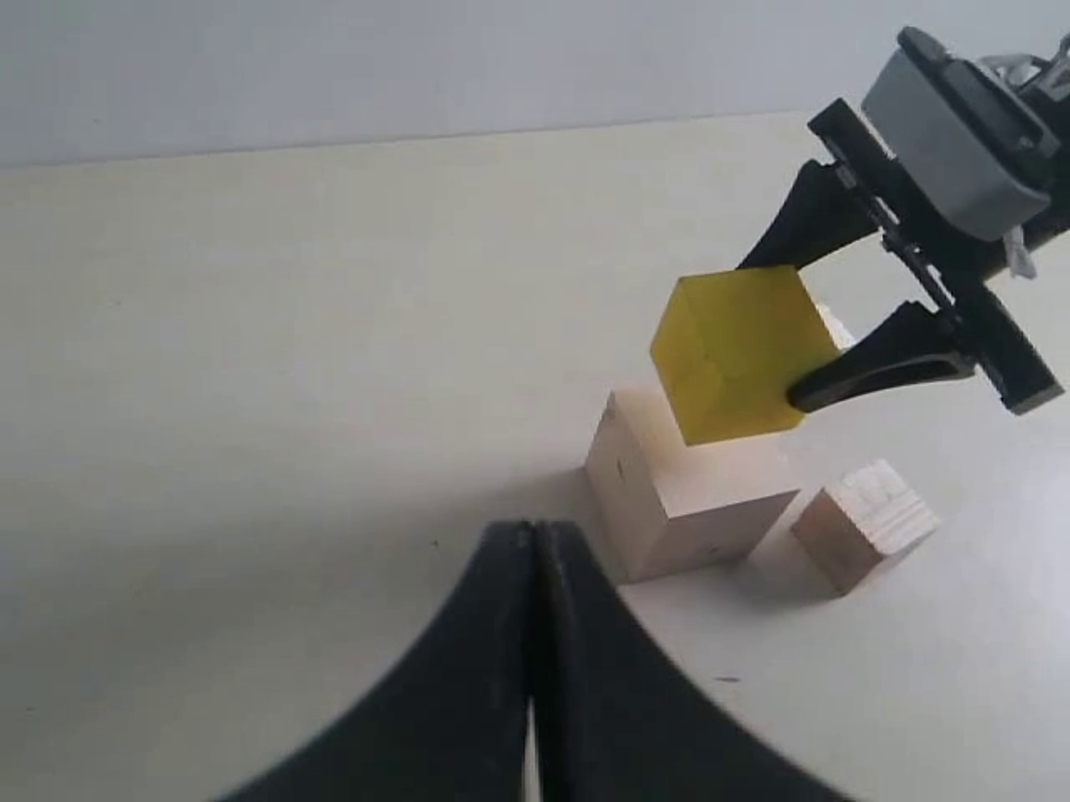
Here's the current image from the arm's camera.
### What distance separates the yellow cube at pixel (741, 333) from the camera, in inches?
Roughly 14.1 in.

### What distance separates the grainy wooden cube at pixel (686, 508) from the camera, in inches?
Roughly 16.1 in.

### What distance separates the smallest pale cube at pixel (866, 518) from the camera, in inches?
Roughly 18.0 in.

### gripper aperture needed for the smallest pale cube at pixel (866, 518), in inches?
The smallest pale cube at pixel (866, 518): about 2.7 in.

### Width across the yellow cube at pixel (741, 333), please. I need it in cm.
It measures about 8.0 cm.

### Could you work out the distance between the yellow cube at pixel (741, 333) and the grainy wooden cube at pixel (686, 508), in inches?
Looks like 3.9 in.

